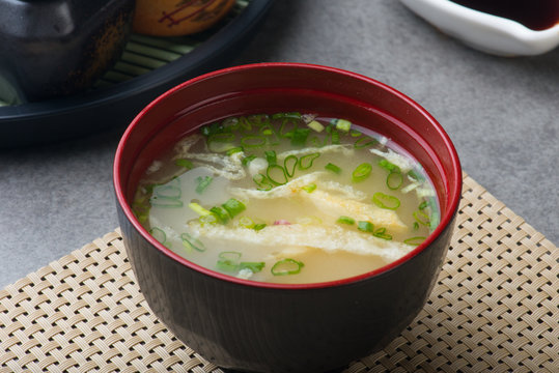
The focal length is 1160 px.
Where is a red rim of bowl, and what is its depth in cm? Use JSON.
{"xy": [287, 286], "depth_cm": 32.7}
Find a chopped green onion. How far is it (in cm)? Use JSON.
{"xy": [287, 267], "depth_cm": 35.9}
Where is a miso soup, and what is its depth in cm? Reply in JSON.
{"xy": [286, 198], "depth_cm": 38.2}
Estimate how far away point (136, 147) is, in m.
0.376
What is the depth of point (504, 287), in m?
0.424
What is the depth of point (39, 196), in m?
0.489
